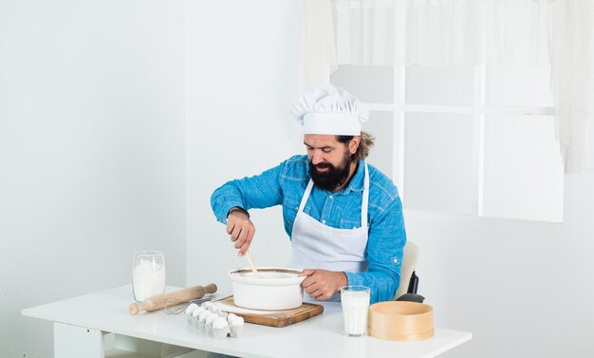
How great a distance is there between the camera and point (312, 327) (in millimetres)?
2555

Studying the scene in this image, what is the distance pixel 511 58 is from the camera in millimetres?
3797

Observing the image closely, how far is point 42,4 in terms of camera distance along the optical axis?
12.6ft

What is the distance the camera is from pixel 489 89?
6.26 metres

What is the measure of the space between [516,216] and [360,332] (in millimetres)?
3833

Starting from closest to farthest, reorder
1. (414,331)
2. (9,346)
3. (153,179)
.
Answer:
(414,331) < (9,346) < (153,179)

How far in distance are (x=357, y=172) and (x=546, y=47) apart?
1.10 metres

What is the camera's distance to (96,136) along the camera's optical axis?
13.7ft

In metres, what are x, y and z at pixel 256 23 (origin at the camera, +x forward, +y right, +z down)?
(4.55, -0.20, -0.78)

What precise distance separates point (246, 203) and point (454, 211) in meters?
2.98

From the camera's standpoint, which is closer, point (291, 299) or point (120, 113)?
point (291, 299)

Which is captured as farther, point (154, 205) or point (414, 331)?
point (154, 205)

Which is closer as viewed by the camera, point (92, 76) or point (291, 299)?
point (291, 299)

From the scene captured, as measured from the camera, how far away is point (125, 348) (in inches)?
117

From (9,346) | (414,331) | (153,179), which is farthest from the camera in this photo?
(153,179)

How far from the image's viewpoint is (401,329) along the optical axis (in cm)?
240

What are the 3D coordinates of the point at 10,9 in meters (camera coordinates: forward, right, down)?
(3.70, -1.17, -0.69)

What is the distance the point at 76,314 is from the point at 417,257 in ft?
3.85

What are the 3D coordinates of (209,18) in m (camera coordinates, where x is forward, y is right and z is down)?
(4.70, -0.46, -0.83)

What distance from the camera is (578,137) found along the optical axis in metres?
3.63

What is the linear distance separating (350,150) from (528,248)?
1107 mm

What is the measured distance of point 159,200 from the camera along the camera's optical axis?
463 cm

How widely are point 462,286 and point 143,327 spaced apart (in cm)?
189
